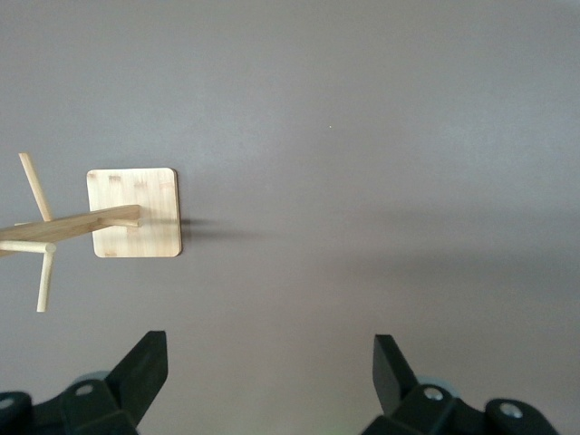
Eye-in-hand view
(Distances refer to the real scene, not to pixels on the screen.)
**Question:** Tell me the distance between pixel column 285, row 391 and pixel column 119, row 152.
**Answer:** 54.0 centimetres

**Question:** i need the depth for pixel column 285, row 391
**Answer:** 67.4 centimetres

**Question:** I'm wondering how far pixel column 163, row 188 is from pixel column 355, row 145.
**Answer:** 34.5 centimetres

